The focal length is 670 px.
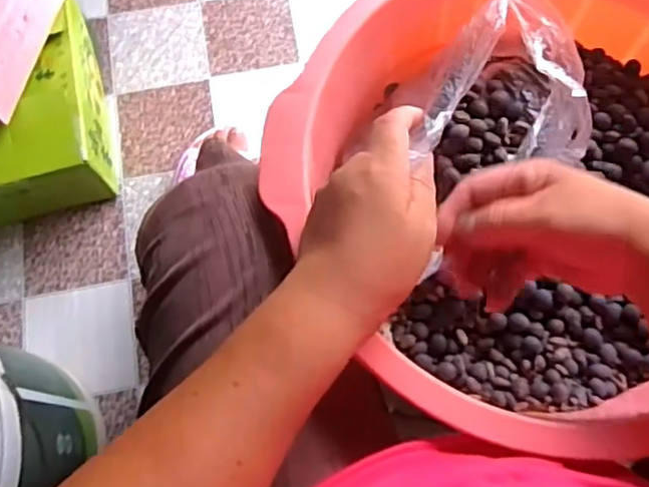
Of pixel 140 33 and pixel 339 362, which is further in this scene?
pixel 140 33

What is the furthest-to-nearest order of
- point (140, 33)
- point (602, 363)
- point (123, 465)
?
point (140, 33) > point (602, 363) > point (123, 465)

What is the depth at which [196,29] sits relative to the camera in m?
1.000

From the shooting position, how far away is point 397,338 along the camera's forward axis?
518mm

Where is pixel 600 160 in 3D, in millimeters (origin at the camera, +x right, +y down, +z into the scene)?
(215, -65, 508)

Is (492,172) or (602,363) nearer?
(492,172)

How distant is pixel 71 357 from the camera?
85.7 centimetres

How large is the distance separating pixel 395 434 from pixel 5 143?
24.38 inches

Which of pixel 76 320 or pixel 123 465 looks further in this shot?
pixel 76 320

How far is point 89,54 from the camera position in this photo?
2.996ft

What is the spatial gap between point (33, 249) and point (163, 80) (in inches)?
11.66

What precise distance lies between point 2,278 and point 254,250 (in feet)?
1.919

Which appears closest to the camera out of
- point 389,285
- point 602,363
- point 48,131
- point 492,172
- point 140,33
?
point 389,285

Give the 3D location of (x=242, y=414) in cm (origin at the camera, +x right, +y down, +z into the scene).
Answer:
(-3.9, 8.1, 33.3)

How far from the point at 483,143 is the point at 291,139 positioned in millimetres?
161

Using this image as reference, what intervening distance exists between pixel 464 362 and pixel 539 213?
19.0cm

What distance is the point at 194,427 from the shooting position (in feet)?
1.074

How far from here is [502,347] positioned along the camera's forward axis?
52.4cm

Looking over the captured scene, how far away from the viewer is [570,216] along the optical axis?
0.354 meters

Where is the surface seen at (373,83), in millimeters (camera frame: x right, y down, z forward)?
(41, -133, 541)

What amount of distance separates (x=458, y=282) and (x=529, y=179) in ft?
0.264

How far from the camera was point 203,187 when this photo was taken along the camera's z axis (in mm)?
482

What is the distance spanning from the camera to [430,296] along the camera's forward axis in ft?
1.721
